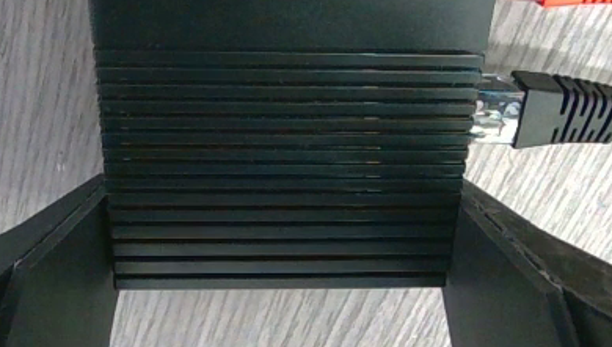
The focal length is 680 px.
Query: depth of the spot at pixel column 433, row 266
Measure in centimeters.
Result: approximately 13.4 centimeters
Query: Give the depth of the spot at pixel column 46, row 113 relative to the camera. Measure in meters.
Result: approximately 0.140 meters
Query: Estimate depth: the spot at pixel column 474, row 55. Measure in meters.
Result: approximately 0.111 meters
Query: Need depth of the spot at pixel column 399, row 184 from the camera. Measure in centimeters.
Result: approximately 12.3 centimeters
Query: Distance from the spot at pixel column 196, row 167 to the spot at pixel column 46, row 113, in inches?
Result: approximately 1.7 inches
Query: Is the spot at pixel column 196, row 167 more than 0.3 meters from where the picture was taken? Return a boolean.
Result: false
